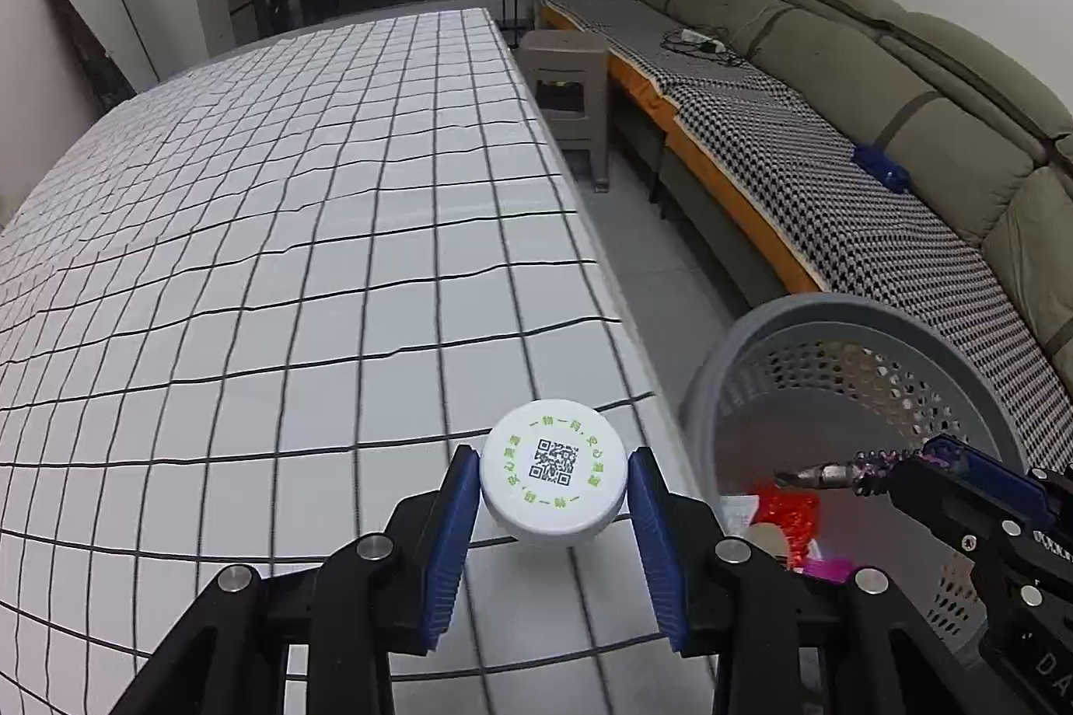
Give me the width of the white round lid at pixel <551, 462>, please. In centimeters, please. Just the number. 3.6
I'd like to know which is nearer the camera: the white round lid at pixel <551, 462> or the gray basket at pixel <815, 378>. white round lid
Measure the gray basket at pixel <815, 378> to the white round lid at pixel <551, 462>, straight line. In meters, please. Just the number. 0.296
